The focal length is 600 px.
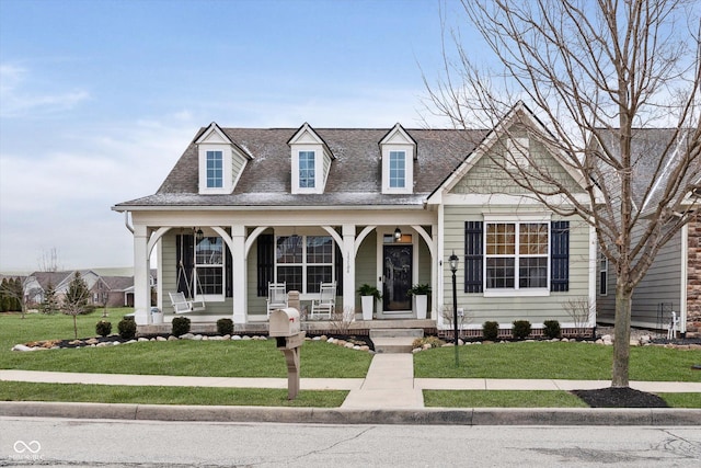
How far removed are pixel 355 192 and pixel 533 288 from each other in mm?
5548

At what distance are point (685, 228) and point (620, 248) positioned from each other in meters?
7.87

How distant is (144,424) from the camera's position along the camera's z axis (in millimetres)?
7574

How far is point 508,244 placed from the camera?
15.1m

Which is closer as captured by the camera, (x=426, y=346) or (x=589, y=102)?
(x=589, y=102)

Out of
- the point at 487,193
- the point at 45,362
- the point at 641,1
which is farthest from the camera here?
the point at 487,193

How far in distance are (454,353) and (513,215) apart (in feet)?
14.3

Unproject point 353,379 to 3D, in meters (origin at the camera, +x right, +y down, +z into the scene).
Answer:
(0.05, 2.44, 10.09)

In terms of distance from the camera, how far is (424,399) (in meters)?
8.36

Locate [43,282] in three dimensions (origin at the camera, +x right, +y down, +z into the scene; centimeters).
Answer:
(-2676, 420, 5253)

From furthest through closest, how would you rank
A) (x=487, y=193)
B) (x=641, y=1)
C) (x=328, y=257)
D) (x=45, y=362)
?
1. (x=328, y=257)
2. (x=487, y=193)
3. (x=45, y=362)
4. (x=641, y=1)

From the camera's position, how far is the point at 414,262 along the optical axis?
56.3 ft

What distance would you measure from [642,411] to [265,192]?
468 inches

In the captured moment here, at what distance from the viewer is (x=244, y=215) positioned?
16000 millimetres

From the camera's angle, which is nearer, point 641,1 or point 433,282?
point 641,1

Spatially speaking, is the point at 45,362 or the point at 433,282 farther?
the point at 433,282

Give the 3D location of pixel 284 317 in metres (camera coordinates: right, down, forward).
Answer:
(-0.87, 1.10, 7.96)

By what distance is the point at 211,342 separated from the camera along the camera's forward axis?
14.2 m

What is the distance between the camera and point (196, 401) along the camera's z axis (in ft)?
27.2

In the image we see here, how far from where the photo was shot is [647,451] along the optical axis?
623cm

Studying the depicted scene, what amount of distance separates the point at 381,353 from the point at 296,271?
4.83m

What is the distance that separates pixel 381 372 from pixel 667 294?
9.17 metres

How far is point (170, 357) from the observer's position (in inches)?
476
